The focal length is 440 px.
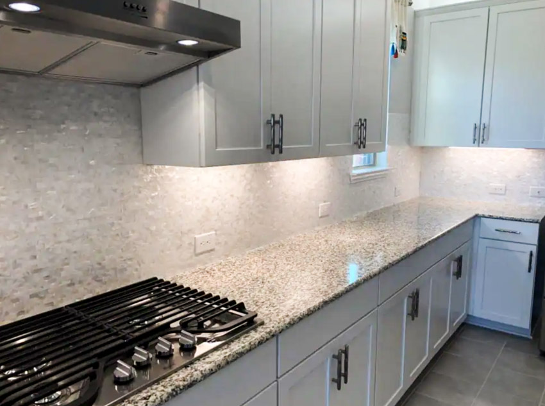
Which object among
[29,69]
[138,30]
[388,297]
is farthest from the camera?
[388,297]

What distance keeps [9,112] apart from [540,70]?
3.45 metres

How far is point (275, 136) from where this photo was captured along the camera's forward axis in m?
1.83

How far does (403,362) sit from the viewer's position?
2.40 metres

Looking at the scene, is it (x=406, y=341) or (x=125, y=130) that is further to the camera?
(x=406, y=341)

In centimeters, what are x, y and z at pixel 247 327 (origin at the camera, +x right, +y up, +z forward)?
(-8, -39, 138)

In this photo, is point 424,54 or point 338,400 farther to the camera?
point 424,54

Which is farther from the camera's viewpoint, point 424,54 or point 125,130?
point 424,54

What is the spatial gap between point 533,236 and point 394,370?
1646 millimetres

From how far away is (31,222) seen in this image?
1430 millimetres

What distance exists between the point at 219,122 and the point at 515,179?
310 centimetres

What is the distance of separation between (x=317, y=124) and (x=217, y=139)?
669mm

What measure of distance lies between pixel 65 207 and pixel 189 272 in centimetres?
64

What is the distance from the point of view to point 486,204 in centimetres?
379

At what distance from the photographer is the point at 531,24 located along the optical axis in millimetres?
3234

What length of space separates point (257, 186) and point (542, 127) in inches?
93.4

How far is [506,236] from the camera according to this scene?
330cm

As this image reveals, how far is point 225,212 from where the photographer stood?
6.96ft

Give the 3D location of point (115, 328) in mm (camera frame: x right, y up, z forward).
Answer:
(-470, -377, 1310)

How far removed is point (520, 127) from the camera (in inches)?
133

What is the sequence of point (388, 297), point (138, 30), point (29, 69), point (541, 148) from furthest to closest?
1. point (541, 148)
2. point (388, 297)
3. point (29, 69)
4. point (138, 30)

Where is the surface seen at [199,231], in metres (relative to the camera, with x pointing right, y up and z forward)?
(-0.34, -0.13, 2.00)

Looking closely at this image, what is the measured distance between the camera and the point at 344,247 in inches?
93.7
